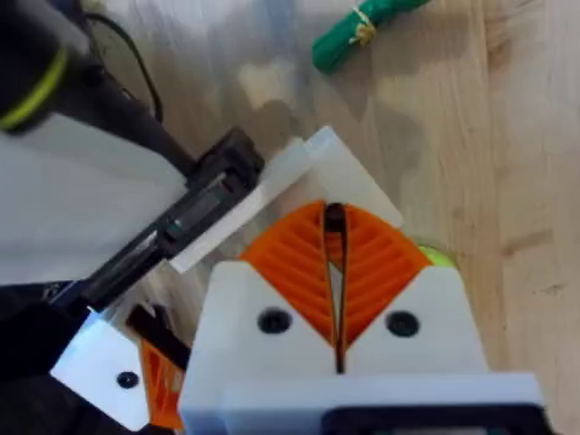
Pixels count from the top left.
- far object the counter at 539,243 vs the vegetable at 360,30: counter
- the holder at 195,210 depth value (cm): 18.0
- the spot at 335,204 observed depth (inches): 7.6
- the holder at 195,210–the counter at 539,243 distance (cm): 33.7
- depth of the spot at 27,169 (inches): 4.8
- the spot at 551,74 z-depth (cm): 33.3
